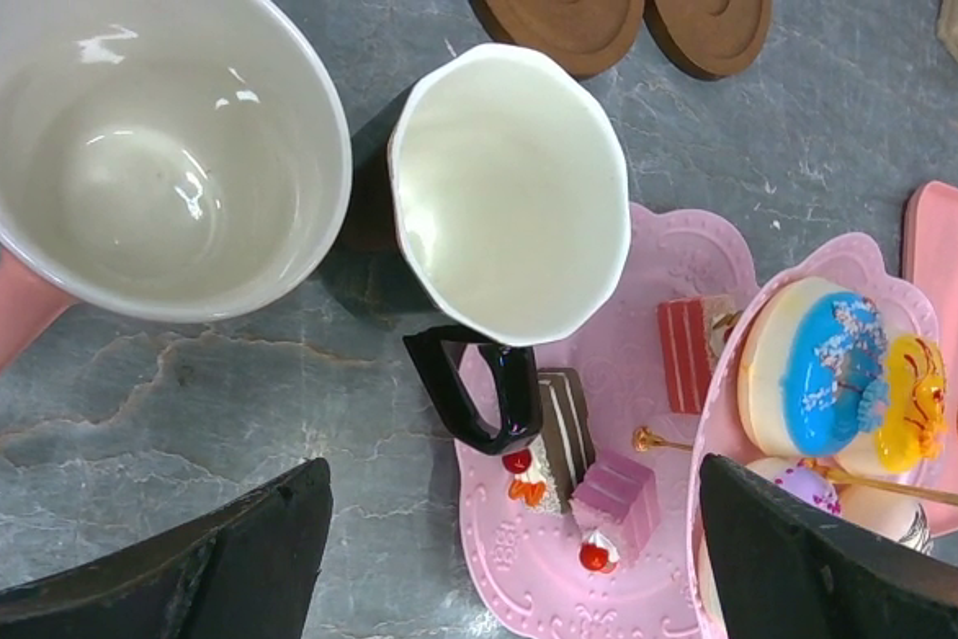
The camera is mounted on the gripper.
(1) Gripper needs to go left or right to reach the pale mug at (172,142)?
1) right
2) left
Solution: 2
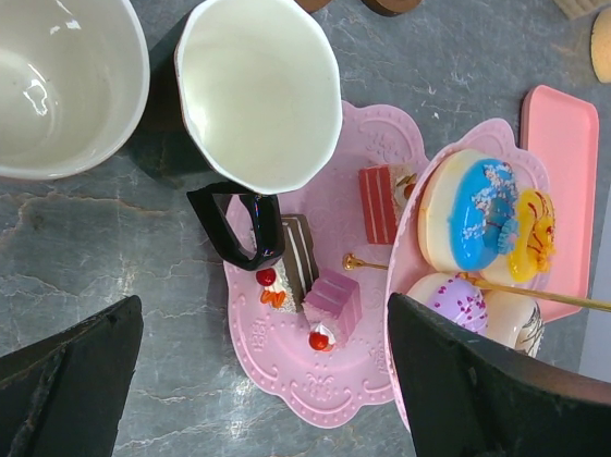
(2) Gripper needs to go left or right to reach the pink tray at (324,386)?
1) right
2) left
Solution: 1
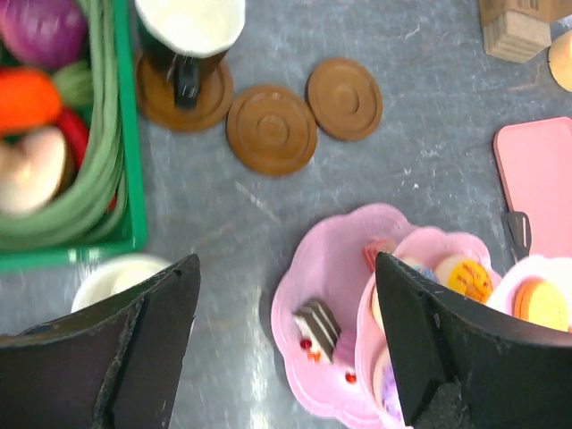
(3) Gripper needs to go left or right to reach the black handle at (188,76)?
1) left
2) right
Solution: 1
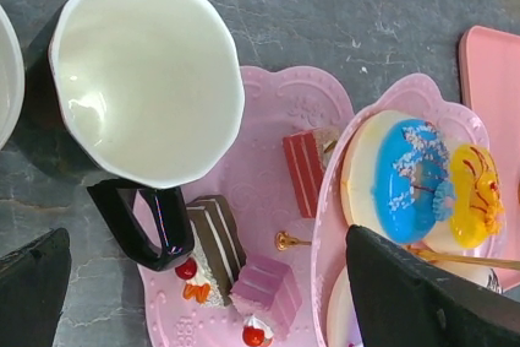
(4) Gripper needs to go left or right to reach the blue donut?
1) left
2) right
Solution: 2
